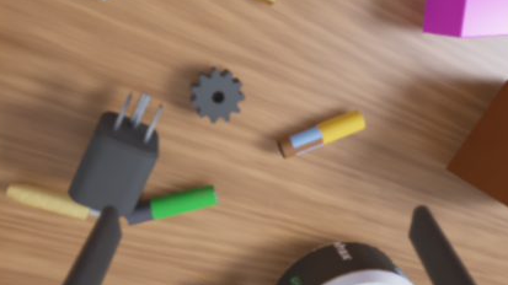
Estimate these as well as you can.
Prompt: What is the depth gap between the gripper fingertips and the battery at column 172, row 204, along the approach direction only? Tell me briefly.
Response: About 72mm, forward only.

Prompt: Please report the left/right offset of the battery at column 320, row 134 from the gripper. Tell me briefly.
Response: For the battery at column 320, row 134: 31mm right.

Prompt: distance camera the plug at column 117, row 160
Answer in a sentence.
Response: The camera is 153mm from the plug at column 117, row 160.

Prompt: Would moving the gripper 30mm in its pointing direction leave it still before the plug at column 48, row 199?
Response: yes

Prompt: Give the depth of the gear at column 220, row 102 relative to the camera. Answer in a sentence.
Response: The camera is 184mm from the gear at column 220, row 102.

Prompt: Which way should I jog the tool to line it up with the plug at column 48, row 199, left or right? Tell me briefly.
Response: left

